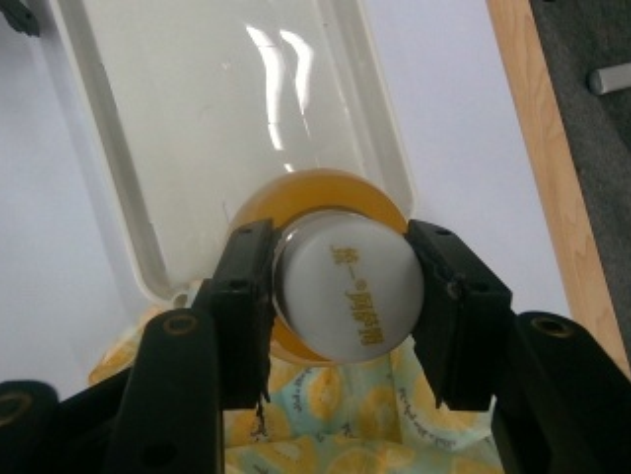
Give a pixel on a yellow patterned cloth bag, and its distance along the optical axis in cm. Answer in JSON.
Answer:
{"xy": [353, 415], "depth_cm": 32.1}

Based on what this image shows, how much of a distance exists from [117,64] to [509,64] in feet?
1.159

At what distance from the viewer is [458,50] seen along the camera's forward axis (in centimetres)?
37.9

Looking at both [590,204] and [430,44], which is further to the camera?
[590,204]

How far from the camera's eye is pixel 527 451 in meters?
0.068

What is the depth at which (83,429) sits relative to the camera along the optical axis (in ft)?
0.206

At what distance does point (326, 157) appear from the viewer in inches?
13.34

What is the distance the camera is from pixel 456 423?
0.289 metres

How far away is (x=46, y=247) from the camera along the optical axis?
0.280 meters

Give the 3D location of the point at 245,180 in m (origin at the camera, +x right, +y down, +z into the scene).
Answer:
(-0.053, -0.042, 0.319)

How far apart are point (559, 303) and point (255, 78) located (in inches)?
13.36

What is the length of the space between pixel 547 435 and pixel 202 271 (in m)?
0.274

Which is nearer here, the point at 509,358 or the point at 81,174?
the point at 509,358

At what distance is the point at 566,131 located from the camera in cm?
120.4

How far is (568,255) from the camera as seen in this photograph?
0.441 meters

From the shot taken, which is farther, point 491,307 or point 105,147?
point 105,147

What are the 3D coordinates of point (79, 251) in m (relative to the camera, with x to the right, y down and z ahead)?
(-0.162, 0.010, 0.287)

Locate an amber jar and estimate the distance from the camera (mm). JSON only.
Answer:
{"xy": [351, 297], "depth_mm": 90}

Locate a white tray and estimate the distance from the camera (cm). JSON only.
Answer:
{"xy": [176, 127], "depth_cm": 30.5}

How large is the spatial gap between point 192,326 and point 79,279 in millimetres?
259
